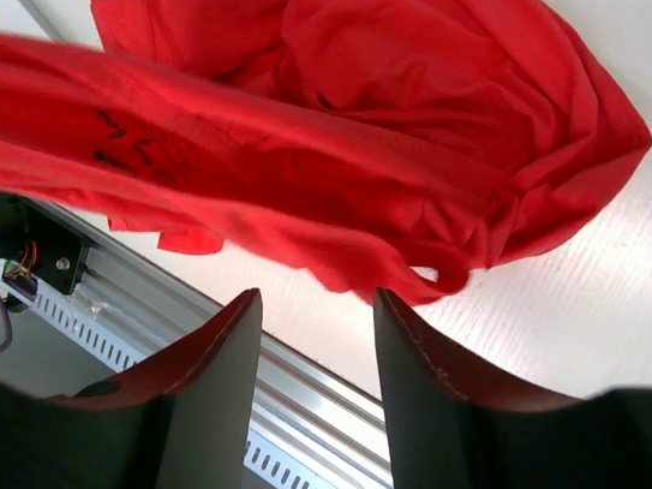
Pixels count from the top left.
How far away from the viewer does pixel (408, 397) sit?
9.2 cm.
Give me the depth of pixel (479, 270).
34.5 cm.
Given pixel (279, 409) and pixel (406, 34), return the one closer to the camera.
Pixel (406, 34).
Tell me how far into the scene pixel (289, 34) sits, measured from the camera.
32.4 cm.
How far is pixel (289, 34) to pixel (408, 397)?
29.4 cm.
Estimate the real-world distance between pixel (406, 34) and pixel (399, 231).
13.5 cm.
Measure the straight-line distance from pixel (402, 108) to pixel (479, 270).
12.9 cm.
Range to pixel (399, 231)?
30.4 cm.
